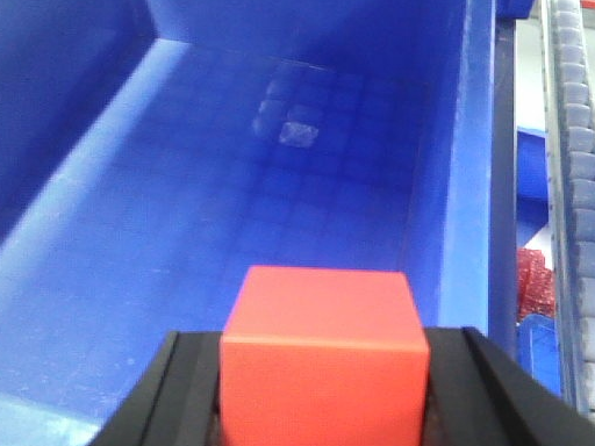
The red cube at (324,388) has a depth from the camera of 92 mm.
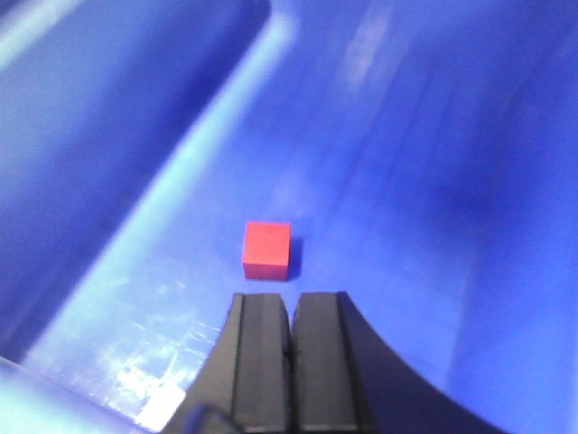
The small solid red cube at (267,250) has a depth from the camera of 348 mm.
